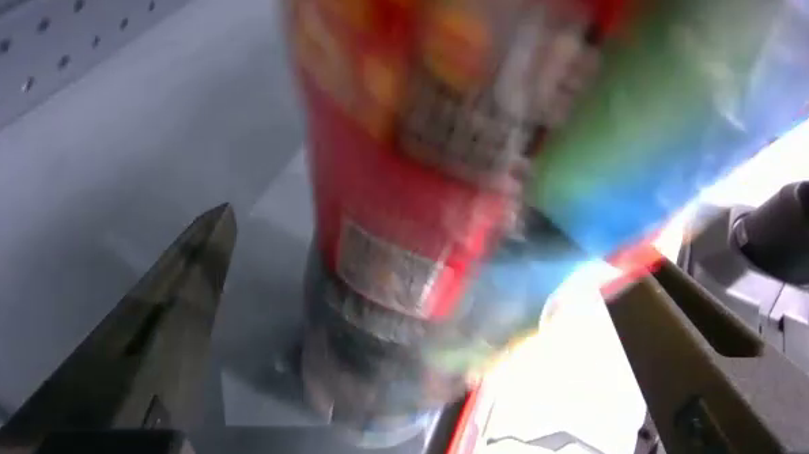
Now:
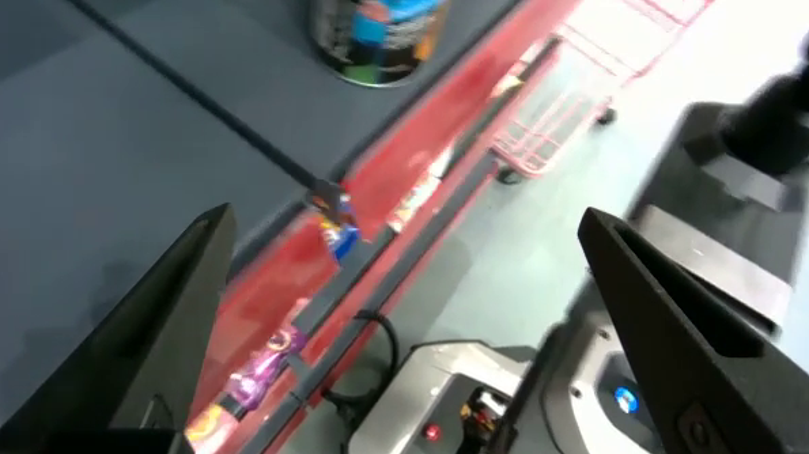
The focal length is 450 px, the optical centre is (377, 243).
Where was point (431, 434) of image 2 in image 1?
out of view
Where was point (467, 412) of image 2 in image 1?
out of view
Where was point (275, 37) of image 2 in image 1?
[261, 386]
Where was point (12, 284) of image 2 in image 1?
out of view
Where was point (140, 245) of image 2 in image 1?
out of view
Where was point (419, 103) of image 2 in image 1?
[450, 439]
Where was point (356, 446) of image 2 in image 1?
out of view
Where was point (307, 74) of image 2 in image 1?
[310, 437]
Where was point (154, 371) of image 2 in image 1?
on the gripper
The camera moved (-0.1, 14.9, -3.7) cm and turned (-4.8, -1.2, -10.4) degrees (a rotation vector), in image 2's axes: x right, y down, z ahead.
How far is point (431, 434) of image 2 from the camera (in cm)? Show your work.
In image 1: out of view, so can't triangulate
Depth by eye ≈ 84.6 cm
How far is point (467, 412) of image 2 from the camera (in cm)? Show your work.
In image 1: out of view, so can't triangulate
Depth by eye ≈ 86.3 cm
